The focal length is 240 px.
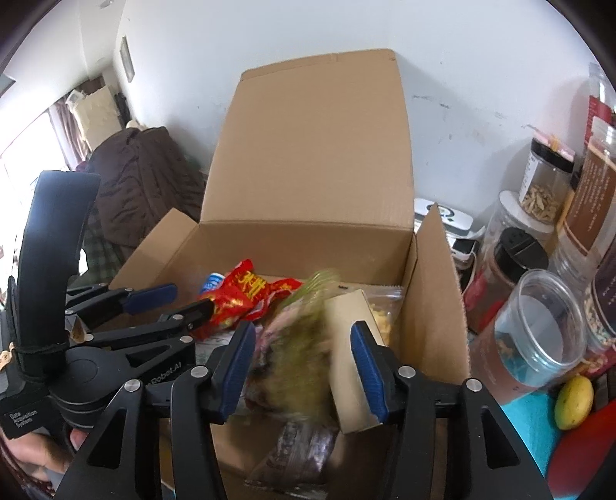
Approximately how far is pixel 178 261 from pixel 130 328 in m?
0.139

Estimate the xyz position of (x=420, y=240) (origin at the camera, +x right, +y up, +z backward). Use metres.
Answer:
(0.096, 0.018, -0.179)

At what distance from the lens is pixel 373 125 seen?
205 mm

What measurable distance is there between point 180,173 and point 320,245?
61.2 centimetres

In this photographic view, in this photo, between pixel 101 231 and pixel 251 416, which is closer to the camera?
pixel 251 416

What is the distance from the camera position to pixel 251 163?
0.796 ft

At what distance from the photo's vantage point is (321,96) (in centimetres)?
22.3

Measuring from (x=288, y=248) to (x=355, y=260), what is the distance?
7.1cm

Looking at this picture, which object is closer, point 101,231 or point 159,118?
point 101,231

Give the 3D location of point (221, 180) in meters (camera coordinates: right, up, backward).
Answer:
(-0.097, 0.096, -0.252)

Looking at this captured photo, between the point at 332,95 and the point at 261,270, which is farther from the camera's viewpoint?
the point at 261,270

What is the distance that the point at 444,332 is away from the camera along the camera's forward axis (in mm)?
108

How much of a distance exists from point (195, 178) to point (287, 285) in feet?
1.966

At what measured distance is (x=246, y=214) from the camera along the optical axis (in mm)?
240

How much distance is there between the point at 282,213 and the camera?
9.00 inches

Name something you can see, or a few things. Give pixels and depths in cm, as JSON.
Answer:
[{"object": "green-topped snack packet", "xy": [296, 346], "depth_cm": 14.4}, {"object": "tan carton", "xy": [347, 360], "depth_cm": 14.3}]

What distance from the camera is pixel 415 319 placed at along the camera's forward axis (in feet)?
0.530

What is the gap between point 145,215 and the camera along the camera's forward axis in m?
0.568
